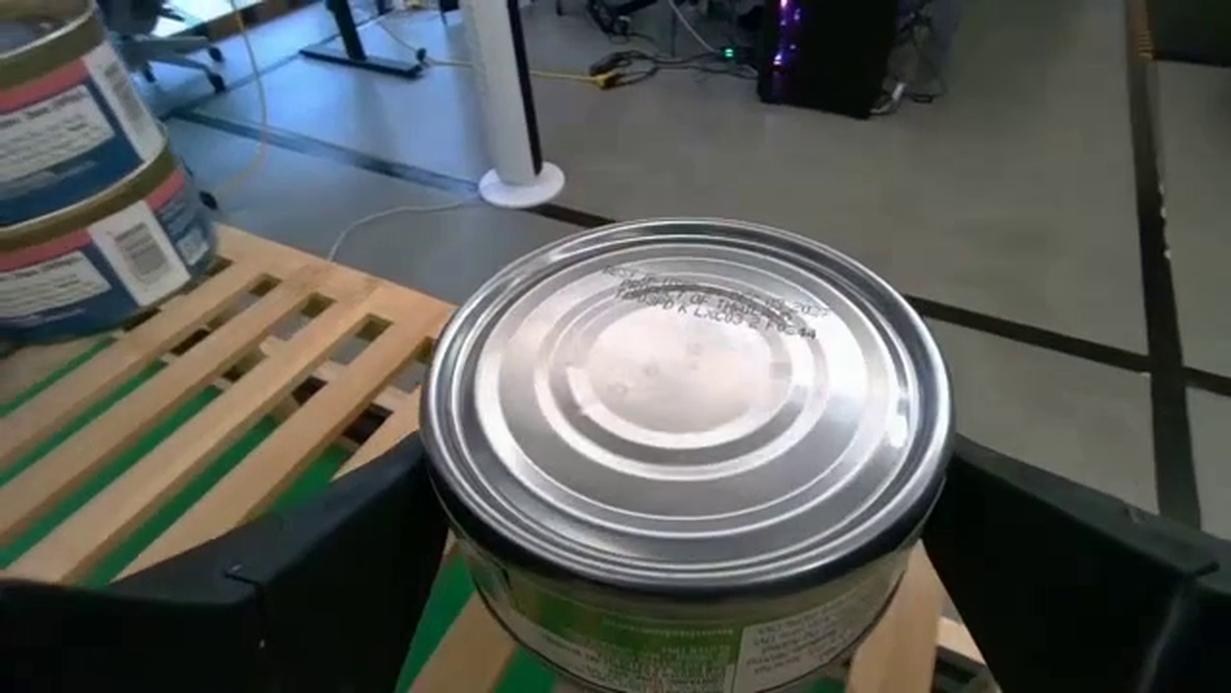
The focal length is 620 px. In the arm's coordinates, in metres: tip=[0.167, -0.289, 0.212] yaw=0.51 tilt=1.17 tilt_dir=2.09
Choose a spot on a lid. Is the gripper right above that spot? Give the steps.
Lid: at (689, 416)
Where the gripper would land: (683, 454)
Error right in the image: about 0.000 m
Error up in the image: about -0.009 m (measured in the arm's xy plane; from this camera angle, the point appears above the landing spot)
Image right, in the arm's axes = (cos(yaw), sin(yaw)) = (cos(0.51), sin(0.51)) = (0.873, 0.488)
Image up, in the arm's axes = (-sin(yaw), cos(yaw)) = (-0.488, 0.873)
Move = error right * image right + error up * image up = 0.000 * (0.873, 0.488) + (-0.009) * (-0.488, 0.873) = (0.004, -0.008) m
Goal = tip + move = (0.167, -0.289) + (0.004, -0.008) = (0.171, -0.297) m
Length of the move = sqrt(0.004^2 + (-0.008)^2) = 0.009 m
Lined up (within 0.02 m)? 0.009 < 0.02, so yes
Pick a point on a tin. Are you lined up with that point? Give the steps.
Tin: at (97, 260)
Where the gripper would land: (683, 454)
Error right in the image: about -0.180 m
Error up in the image: about 0.095 m
Image right, in the arm's axes = (cos(yaw), sin(yaw)) = (cos(0.51), sin(0.51)) = (0.873, 0.488)
Image up, in the arm's axes = (-sin(yaw), cos(yaw)) = (-0.488, 0.873)
Move = error right * image right + error up * image up = -0.180 * (0.873, 0.488) + 0.095 * (-0.488, 0.873) = (-0.204, -0.005) m
Goal = tip + move = (0.167, -0.289) + (-0.204, -0.005) = (-0.037, -0.294) m
Length of the move = sqrt((-0.204)^2 + (-0.005)^2) = 0.204 m
Lined up (within 0.02 m)? 0.204 >= 0.02, so no
